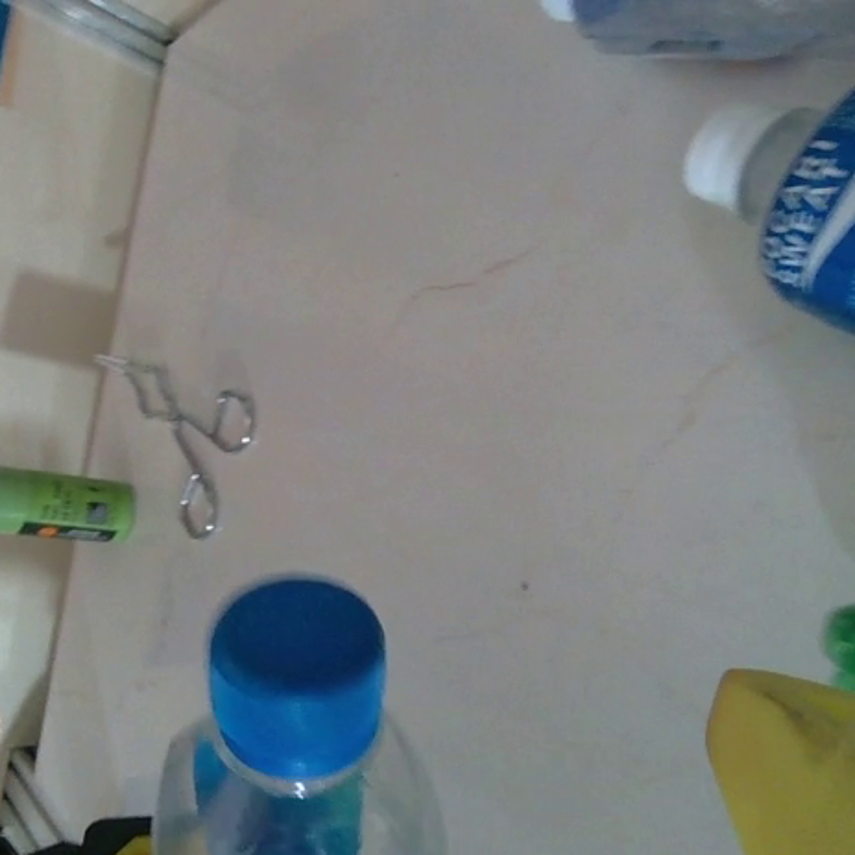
### How far apart are the fingertips and the blue-labelled bottle located at [842, 222]? Answer in centimetres. Return JSON.
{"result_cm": 16}

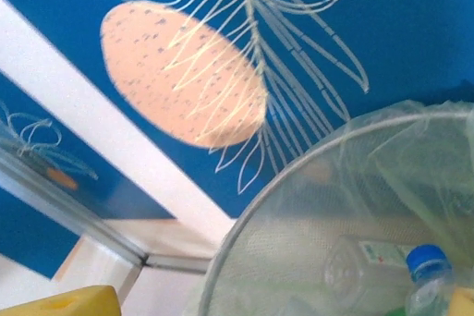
### How far apart are the fingertips and the blue-capped bottle located at [426, 290]? Answer in centimetres. Return JSON.
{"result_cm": 21}

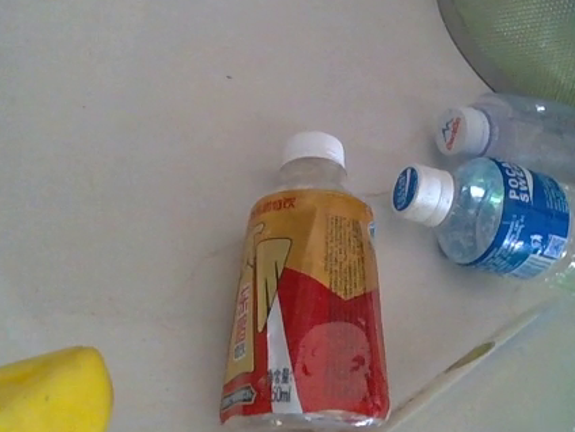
### How far apart are the fingertips and the red-labelled bottle located at [312, 313]? Answer in centimetres. Return JSON.
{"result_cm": 11}

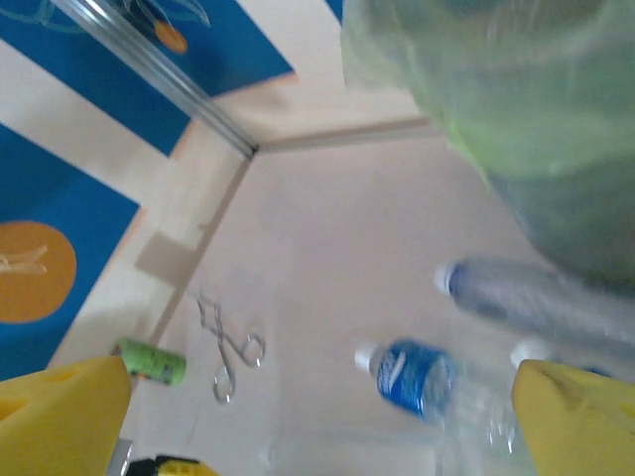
### How far apart are the fingertips and the blue-labelled bottle located at [412, 377]? Answer in centimetres. Return JSON.
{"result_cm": 27}

